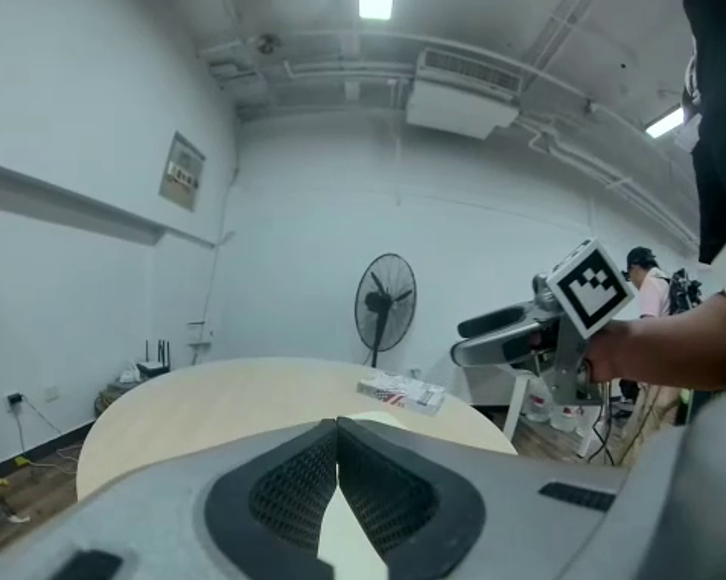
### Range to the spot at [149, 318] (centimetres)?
134.4 centimetres

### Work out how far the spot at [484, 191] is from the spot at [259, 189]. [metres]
2.440 metres

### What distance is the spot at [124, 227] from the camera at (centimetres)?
105.6 centimetres

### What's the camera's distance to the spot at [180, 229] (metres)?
1.523 metres

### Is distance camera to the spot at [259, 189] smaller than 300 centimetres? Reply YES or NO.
YES

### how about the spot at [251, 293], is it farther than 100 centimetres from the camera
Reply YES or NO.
YES

